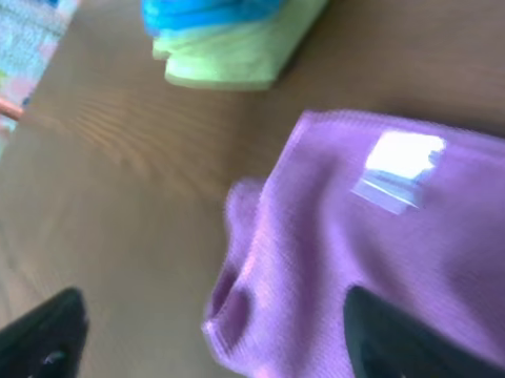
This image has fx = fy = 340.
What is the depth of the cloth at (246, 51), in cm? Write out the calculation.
True size ≈ 5.0 cm
Opposite edges: (239, 24), (258, 90)
Size in pixels = √((258 - 239)² + (90 - 24)²) = 69 px
Depth = focal length × true size / size in pixels = 340 × 5.0 / 69 = 24.6 cm
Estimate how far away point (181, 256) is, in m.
0.263
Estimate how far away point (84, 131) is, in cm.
46.1
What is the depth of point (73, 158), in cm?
46.0
